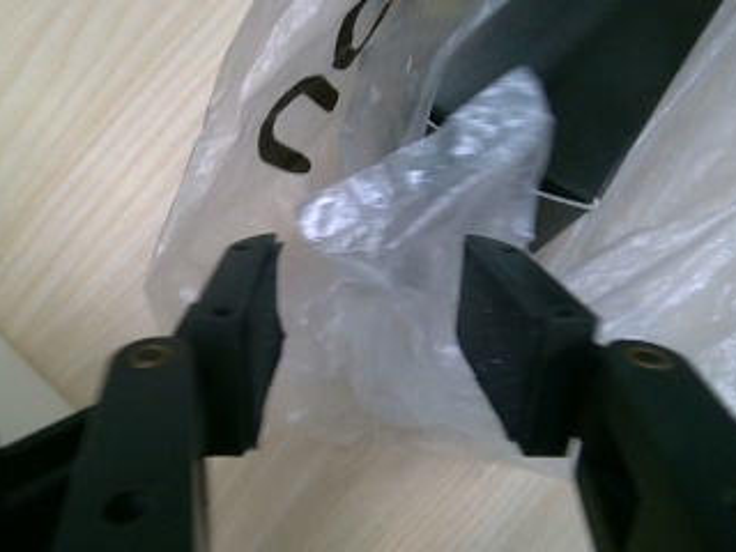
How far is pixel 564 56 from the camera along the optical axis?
5.09 inches

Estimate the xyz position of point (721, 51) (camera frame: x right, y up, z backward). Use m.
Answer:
(0.115, 0.074, -0.170)

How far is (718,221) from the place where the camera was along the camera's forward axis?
16.0cm

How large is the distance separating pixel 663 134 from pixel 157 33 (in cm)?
17.8

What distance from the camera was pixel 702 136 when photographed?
0.166m

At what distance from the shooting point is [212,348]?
0.076 metres

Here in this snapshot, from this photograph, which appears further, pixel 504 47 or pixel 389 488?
pixel 389 488

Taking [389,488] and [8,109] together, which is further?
[8,109]

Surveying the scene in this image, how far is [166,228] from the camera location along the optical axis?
0.540ft

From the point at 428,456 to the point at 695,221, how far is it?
10.9 centimetres

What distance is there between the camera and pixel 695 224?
0.524 ft

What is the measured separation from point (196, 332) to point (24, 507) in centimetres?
3.1

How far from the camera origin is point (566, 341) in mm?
78

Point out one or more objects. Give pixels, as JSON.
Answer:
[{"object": "bag", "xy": [424, 173]}]

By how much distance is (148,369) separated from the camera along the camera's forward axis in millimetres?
68

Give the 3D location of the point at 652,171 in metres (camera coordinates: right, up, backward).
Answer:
(0.090, 0.033, -0.164)

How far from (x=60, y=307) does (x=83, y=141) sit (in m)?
0.059
